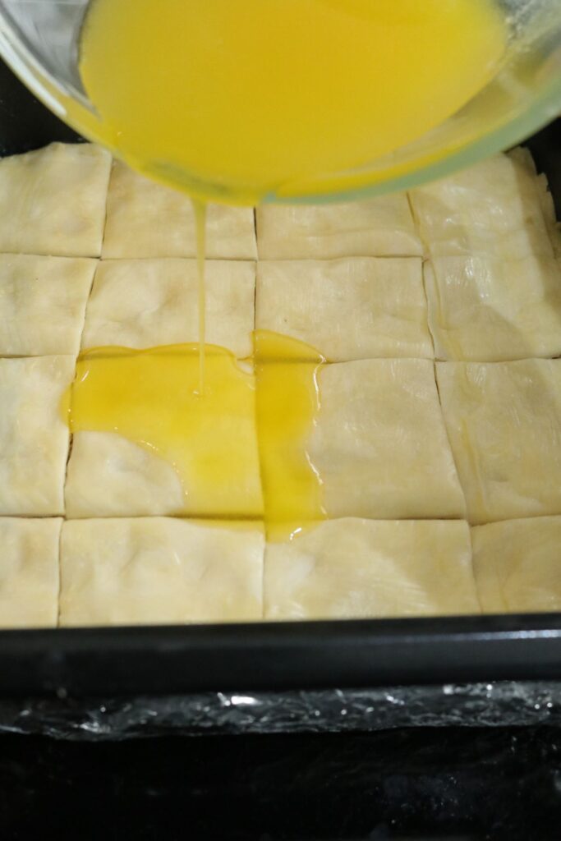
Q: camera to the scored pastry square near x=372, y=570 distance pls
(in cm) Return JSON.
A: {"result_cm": 44.0}
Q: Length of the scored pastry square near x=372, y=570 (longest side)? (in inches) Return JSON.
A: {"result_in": 2.8}
